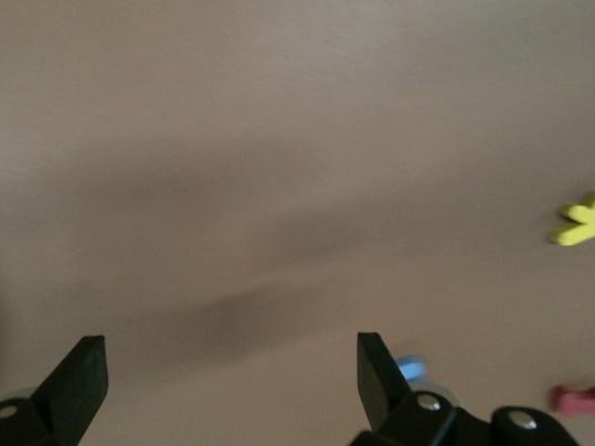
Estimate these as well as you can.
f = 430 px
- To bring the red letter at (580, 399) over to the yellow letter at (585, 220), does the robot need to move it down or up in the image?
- up
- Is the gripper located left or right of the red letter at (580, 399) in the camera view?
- left
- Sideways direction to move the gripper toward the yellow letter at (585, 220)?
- right
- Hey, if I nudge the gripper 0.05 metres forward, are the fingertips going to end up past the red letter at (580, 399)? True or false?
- false
